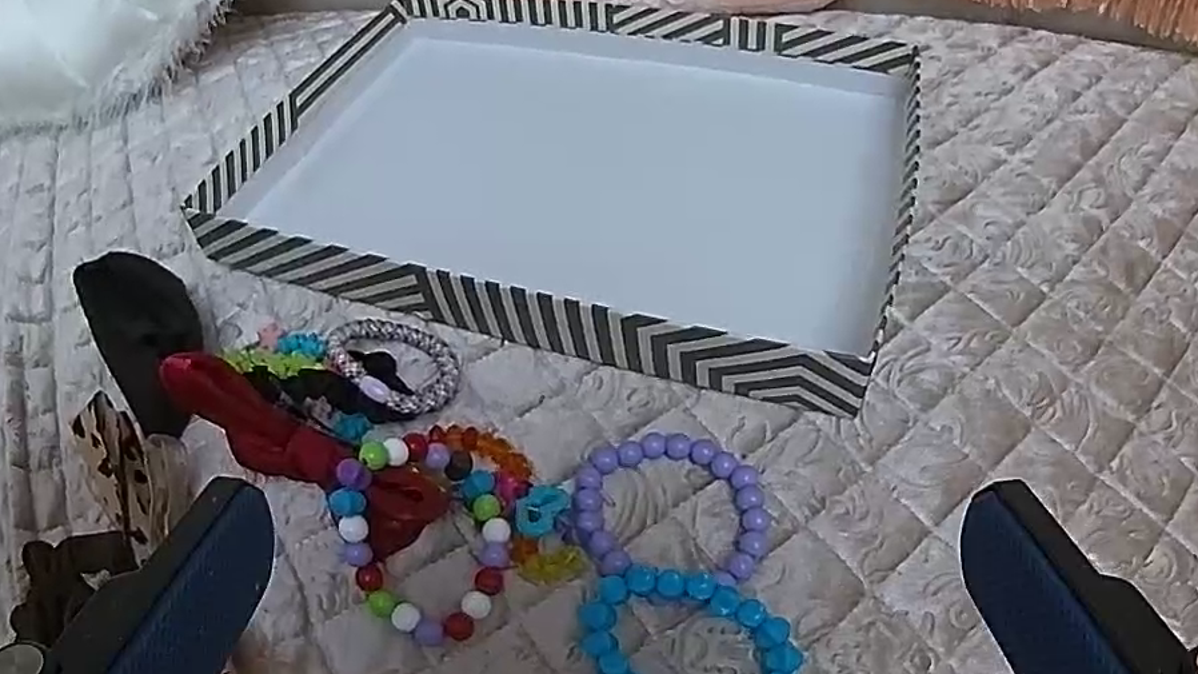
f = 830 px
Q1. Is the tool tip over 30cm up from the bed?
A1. no

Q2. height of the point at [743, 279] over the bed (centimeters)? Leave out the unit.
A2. 0.0

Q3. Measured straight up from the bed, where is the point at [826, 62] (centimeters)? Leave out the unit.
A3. 2.0

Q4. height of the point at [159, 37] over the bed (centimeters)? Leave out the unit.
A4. 4.8

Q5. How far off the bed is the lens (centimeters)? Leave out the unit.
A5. 25.4

